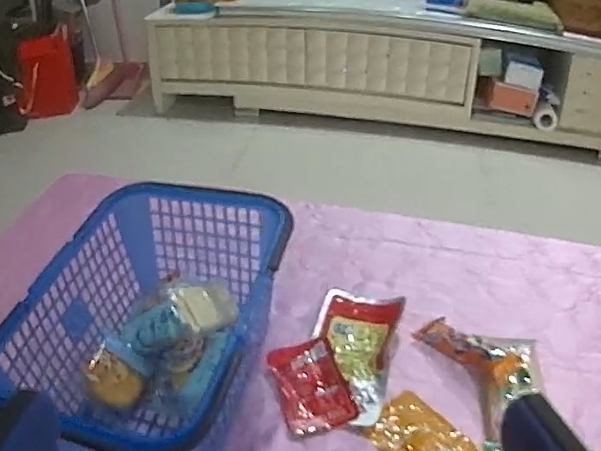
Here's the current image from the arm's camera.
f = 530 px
Q: Would the blue basket seen at (x=148, y=230) be cut away before the middle if you cropped the photo bit by bit from its right side?
a: yes
b: no
A: b
Q: In an upside-down mirrored copy of this picture, flipped only top to bottom, which half holds the part of the blue basket seen at (x=148, y=230): left or right?
a: left
b: right
A: a
